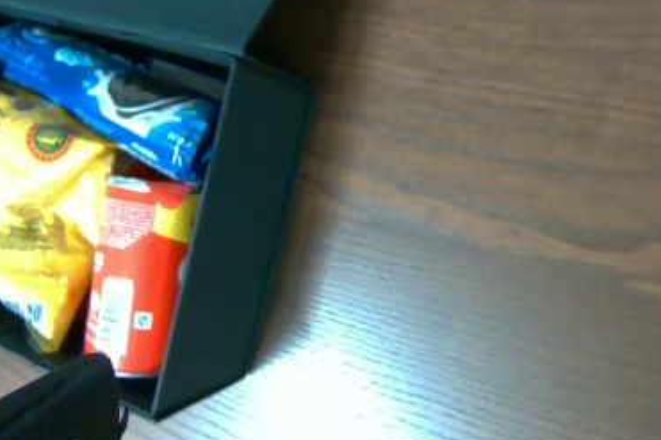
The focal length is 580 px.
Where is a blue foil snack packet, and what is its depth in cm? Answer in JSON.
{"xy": [148, 114], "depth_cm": 28.0}
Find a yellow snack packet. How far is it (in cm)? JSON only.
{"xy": [36, 205], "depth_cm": 31.7}
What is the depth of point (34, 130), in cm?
30.2
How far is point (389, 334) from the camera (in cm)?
32.1
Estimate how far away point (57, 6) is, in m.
0.303
